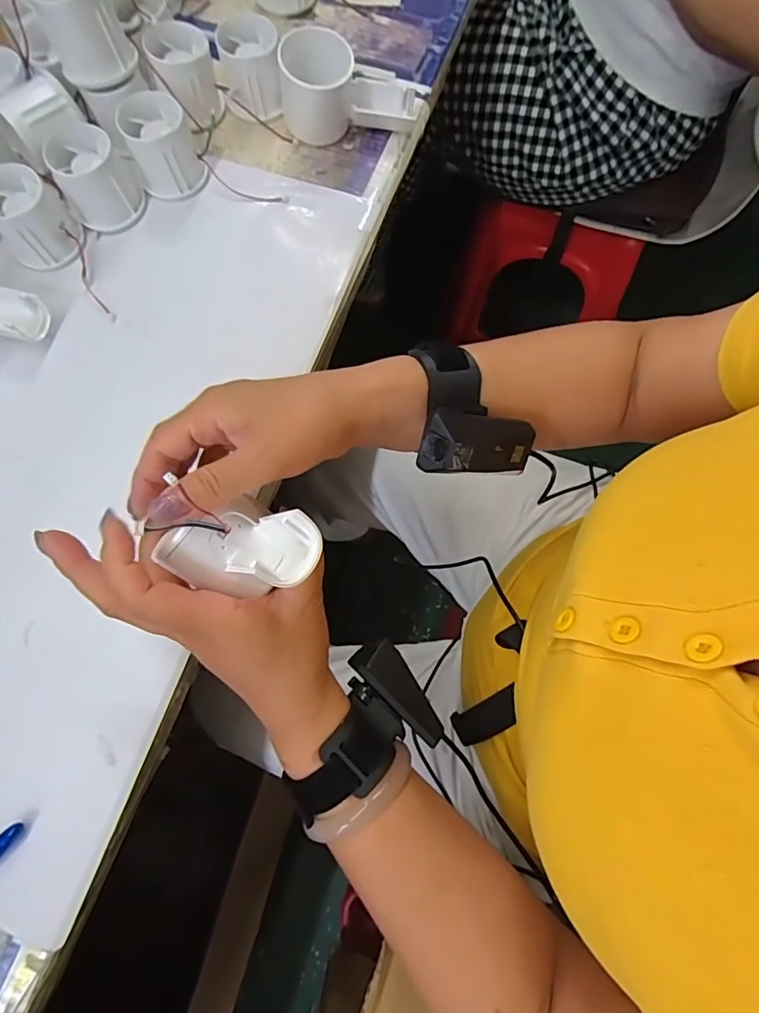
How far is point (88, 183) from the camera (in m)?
0.378
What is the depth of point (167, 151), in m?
0.381
